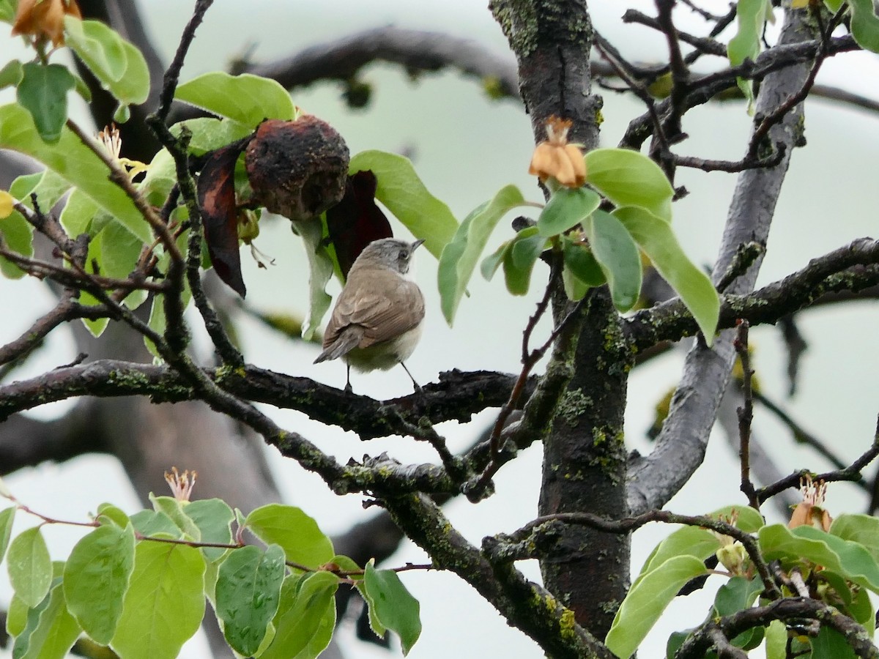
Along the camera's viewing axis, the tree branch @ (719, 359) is 105.6 cm out.
